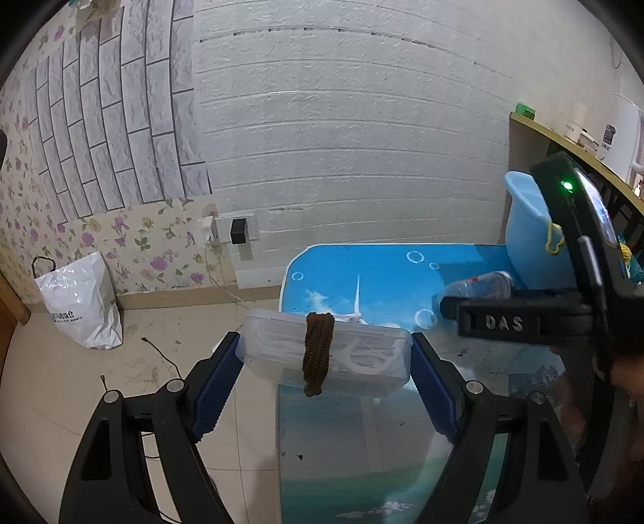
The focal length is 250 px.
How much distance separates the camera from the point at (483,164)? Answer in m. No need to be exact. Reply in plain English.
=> From where the picture was taken, the point at (483,164) is about 0.63 m away.
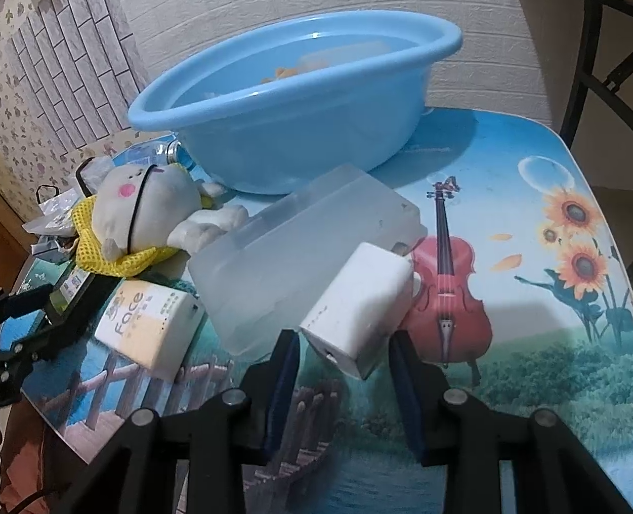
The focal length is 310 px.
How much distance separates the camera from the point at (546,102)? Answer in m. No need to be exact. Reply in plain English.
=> From where the picture was taken, the point at (546,102) is about 0.55 m away.
